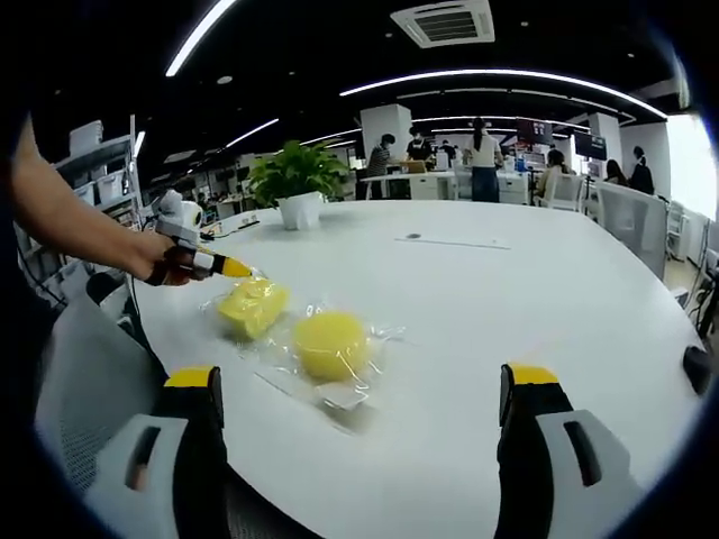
[request] the potted plant at column 293, row 185 vs the spot at column 336, row 389, which is further away
[reply] The potted plant at column 293, row 185.
[request] What's the depth of the white table at column 506, row 293 in this frame?
[reply] 315 millimetres.
[request] How far back from the squarish yellow silicone block at column 252, row 305 is the small round port at column 413, row 236 along the optical axis?
[reply] My estimate is 313 millimetres.
[request] What's the camera's distance to the round yellow block at column 329, row 343?
[reply] The depth is 224 millimetres.
[request] What's the distance from my viewpoint to the spot at column 526, row 137?
[reply] Roughly 2207 millimetres from the viewpoint.
[request] Which is closest to the camera between the spot at column 358, row 134 and the spot at column 300, row 191?
[reply] Pretty sure it's the spot at column 300, row 191.
[request] If you measured from the camera, how much farther would the spot at column 411, row 78 be than the spot at column 397, row 385?
[reply] By about 2819 millimetres.
